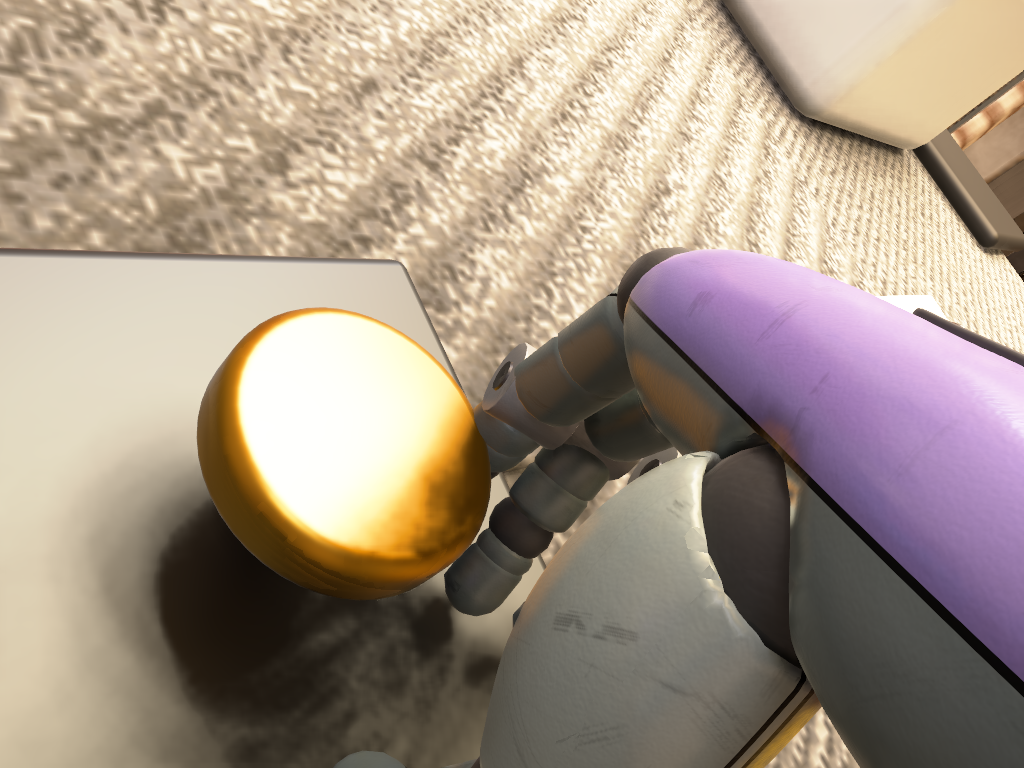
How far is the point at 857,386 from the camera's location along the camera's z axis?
7.9 cm

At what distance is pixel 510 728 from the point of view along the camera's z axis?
92 millimetres

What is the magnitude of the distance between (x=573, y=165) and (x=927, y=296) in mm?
310

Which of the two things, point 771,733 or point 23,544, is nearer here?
point 771,733

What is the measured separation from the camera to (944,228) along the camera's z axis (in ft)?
2.39

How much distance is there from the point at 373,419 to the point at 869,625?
10.7 cm

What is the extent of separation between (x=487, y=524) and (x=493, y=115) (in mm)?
182

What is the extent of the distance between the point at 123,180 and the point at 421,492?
4.45 inches

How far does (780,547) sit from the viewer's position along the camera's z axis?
78 mm

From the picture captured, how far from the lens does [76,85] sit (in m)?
0.21

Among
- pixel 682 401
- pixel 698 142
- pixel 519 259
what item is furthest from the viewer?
pixel 698 142

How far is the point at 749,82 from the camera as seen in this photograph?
1.940 feet

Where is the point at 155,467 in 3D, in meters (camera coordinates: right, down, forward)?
(-0.070, 0.016, 0.169)

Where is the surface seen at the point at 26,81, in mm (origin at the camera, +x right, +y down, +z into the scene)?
(-113, -71, 202)

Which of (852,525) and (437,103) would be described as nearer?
(852,525)

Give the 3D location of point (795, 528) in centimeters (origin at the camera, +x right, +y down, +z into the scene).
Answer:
(2.5, 1.3, 7.6)

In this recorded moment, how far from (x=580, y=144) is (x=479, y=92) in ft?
0.18

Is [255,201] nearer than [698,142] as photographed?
Yes

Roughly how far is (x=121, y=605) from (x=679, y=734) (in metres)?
0.11

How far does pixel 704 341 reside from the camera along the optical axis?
0.331 ft

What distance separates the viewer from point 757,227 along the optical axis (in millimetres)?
447

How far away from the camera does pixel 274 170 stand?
0.24m

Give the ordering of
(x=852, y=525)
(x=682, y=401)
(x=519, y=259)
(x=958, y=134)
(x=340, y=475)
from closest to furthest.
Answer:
(x=852, y=525) → (x=682, y=401) → (x=340, y=475) → (x=519, y=259) → (x=958, y=134)
